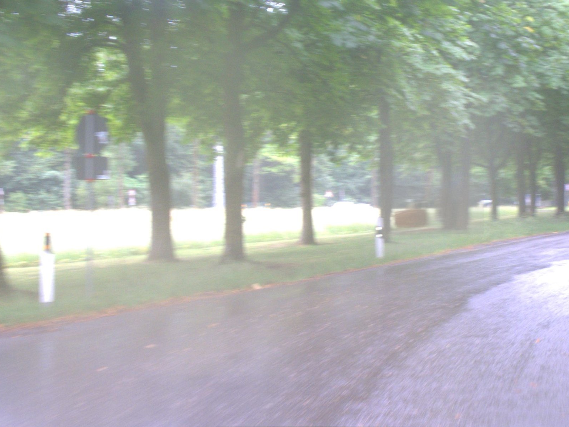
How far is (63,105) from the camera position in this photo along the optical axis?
35.6m

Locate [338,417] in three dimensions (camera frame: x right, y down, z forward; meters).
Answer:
(0.36, 1.34, 8.06)

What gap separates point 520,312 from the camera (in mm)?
14804

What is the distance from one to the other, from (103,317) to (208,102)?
1951 centimetres

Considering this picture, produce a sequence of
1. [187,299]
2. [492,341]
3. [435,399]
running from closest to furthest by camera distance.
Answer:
[435,399] → [492,341] → [187,299]

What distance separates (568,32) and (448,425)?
144 ft

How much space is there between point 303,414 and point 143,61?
82.8 ft

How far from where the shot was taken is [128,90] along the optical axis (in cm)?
3638

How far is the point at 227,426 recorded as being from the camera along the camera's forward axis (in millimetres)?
7781

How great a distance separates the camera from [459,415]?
8.40m

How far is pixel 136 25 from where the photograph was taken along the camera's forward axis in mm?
32426

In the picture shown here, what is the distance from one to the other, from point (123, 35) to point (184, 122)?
5503mm

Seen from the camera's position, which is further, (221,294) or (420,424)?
(221,294)

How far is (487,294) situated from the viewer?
16.6 m

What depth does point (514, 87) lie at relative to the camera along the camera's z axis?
42473mm

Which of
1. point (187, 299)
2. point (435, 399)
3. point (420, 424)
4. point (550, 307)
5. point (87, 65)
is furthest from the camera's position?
point (87, 65)

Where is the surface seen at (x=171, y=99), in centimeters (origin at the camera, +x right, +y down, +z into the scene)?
(-303, -303, 3260)

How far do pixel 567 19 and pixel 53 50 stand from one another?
2159cm

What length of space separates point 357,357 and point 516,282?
845cm

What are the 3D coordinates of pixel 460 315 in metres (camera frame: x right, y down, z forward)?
(2.09, 1.20, 14.46)

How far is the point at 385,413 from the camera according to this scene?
829 centimetres

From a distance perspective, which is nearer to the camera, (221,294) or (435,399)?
(435,399)
